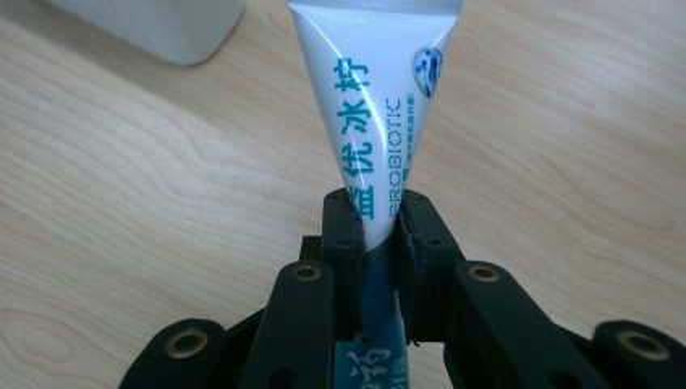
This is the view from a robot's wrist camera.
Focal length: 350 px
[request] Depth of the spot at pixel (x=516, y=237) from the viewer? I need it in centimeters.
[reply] 21.6
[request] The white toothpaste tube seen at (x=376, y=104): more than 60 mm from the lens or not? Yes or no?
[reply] yes
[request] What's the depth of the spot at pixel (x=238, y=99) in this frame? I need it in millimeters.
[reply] 220
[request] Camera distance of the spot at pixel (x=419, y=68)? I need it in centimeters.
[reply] 7.6
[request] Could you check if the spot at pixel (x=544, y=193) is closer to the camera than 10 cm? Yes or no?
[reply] no
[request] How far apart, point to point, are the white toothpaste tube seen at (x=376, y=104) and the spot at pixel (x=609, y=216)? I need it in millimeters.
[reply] 227
